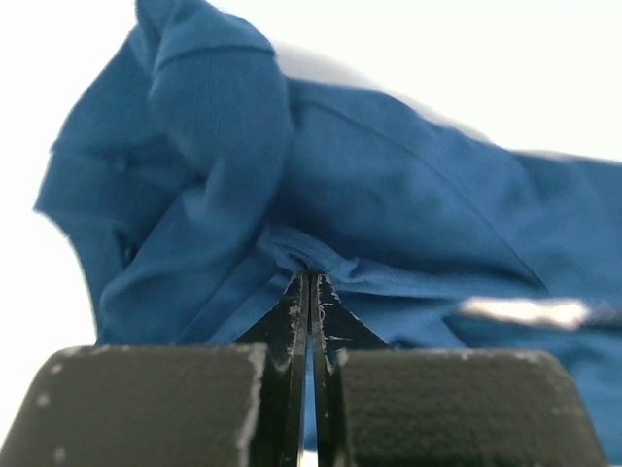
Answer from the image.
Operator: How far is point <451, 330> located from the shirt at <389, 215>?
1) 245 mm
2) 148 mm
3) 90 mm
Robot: 3)
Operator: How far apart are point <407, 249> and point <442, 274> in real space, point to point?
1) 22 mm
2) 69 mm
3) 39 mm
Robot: 1)
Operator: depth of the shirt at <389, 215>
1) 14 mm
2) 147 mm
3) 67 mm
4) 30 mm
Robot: 2)
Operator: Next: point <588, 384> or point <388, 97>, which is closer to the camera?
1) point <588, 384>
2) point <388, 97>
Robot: 2)
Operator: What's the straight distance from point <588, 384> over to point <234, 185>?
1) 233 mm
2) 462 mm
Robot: 1)
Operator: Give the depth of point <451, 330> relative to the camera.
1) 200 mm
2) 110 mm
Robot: 1)
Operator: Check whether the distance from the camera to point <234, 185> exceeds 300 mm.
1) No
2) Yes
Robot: 1)
